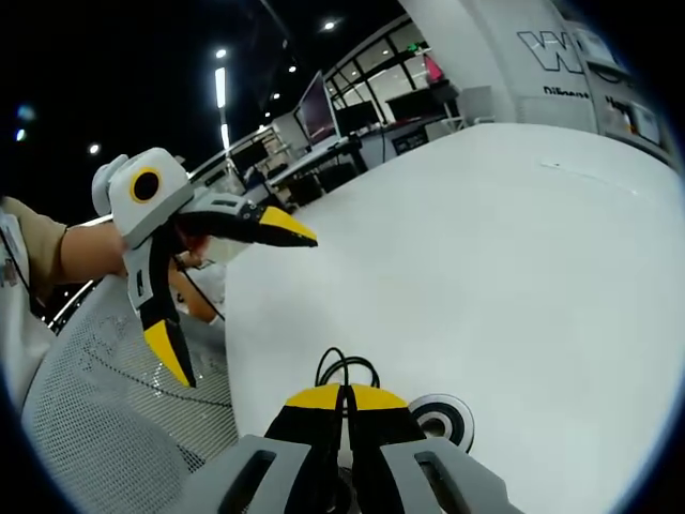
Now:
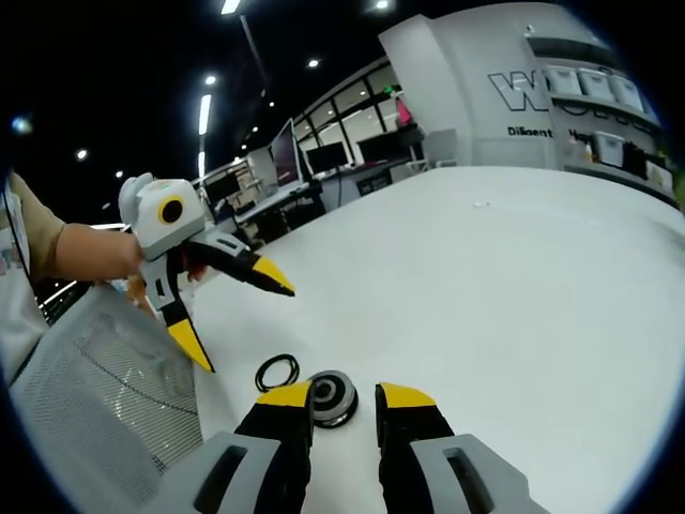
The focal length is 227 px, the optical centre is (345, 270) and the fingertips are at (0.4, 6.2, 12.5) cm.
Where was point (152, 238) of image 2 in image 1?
[131, 222]
